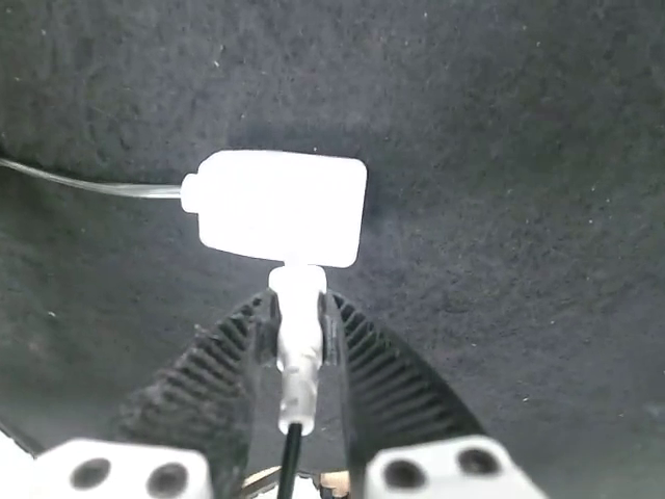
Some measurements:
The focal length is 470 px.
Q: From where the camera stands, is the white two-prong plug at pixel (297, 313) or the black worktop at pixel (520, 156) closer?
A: the white two-prong plug
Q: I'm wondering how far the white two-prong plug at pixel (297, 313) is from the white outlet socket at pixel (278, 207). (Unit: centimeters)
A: 3.2 cm
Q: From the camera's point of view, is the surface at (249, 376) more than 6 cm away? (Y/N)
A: Y
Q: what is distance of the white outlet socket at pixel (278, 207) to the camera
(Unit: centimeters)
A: 13.8 cm
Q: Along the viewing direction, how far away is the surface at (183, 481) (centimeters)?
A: 7.4 cm
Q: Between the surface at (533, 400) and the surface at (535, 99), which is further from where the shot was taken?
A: the surface at (533, 400)
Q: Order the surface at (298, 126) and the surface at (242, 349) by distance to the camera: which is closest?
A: the surface at (242, 349)
